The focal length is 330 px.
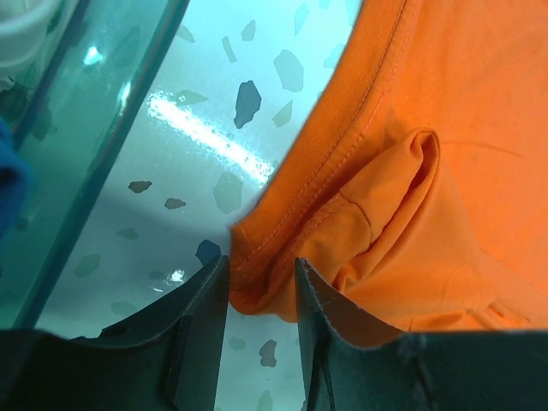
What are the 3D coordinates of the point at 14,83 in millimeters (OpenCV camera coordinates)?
(-90, -42, 112)

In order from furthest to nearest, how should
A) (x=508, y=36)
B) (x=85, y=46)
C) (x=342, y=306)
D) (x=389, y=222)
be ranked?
(x=508, y=36)
(x=389, y=222)
(x=85, y=46)
(x=342, y=306)

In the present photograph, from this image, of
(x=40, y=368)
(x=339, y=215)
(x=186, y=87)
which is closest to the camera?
(x=40, y=368)

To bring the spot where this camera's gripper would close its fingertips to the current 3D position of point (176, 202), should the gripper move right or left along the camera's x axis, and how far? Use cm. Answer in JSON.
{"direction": "left", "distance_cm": 3.7}

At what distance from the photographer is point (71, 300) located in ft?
0.45

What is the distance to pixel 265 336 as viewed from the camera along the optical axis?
19.1 cm

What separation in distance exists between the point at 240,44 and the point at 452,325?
0.26 metres

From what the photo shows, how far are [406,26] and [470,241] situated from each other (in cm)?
15.1

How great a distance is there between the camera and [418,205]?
0.18m

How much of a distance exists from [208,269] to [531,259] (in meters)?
0.34

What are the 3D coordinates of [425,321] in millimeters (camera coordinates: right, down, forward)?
(113, 87, 255)

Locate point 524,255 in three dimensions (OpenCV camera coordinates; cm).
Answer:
(23.7, 4.6, 32.0)

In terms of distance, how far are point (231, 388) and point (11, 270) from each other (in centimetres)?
12.5

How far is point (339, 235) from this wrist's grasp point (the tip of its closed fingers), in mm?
40

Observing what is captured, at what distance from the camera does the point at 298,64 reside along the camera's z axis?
16.2 cm

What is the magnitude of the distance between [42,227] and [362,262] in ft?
0.48

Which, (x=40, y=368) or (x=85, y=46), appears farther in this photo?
(x=85, y=46)

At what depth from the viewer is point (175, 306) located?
8.9 centimetres

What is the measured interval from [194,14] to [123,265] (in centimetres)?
10.9

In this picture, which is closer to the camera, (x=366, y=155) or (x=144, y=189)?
(x=144, y=189)

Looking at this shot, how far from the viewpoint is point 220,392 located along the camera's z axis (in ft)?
0.61

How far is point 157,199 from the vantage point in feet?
0.47

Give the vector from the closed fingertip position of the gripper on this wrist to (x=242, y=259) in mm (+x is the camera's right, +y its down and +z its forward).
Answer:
(-10, 1, 19)

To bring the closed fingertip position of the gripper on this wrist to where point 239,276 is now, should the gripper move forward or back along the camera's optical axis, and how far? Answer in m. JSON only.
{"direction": "forward", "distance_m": 0.020}

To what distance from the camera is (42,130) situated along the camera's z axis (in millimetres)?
118

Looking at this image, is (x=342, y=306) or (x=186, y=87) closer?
(x=342, y=306)

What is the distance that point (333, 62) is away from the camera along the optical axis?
0.17 meters
